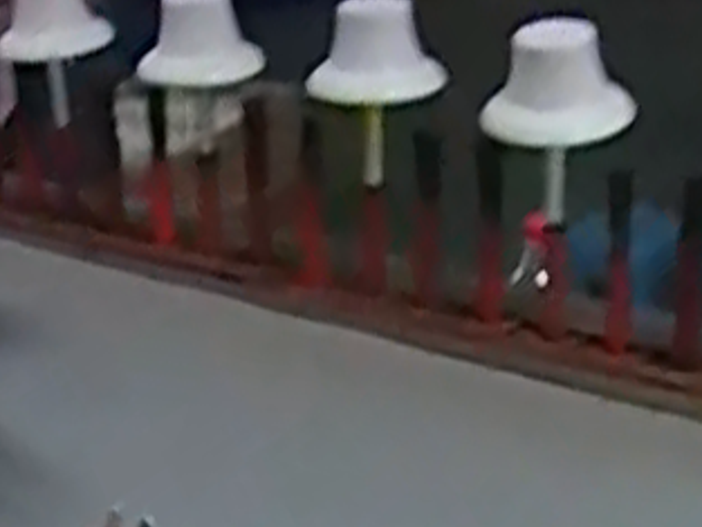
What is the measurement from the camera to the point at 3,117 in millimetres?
1652

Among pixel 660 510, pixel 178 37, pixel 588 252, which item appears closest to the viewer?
pixel 660 510

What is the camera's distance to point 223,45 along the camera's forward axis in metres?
1.302

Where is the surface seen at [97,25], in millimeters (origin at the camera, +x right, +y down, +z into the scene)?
(-239, -224, 1436)

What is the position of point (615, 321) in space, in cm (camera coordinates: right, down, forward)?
(19.4, 4.3, 114.8)

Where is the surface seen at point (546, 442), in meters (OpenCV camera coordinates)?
(0.132, 0.122, 1.052)

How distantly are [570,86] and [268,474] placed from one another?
34.1 centimetres

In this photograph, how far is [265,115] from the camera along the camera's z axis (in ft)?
4.318

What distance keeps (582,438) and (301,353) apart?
207mm

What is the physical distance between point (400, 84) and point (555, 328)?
225 mm

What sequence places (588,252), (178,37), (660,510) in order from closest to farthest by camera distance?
(660,510) → (588,252) → (178,37)

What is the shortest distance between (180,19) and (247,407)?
1.263 feet

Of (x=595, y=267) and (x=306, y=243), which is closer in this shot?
(x=595, y=267)

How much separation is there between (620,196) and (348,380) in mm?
233

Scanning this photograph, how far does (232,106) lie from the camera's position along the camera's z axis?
1.335 metres

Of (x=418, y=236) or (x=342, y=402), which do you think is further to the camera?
(x=418, y=236)

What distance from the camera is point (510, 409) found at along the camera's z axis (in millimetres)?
1065

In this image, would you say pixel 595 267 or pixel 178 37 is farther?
pixel 178 37

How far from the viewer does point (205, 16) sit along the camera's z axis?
4.176 ft

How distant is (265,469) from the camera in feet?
3.475

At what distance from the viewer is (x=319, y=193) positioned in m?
1.276

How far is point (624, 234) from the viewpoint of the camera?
1126mm

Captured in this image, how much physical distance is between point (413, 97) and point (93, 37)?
41.7cm
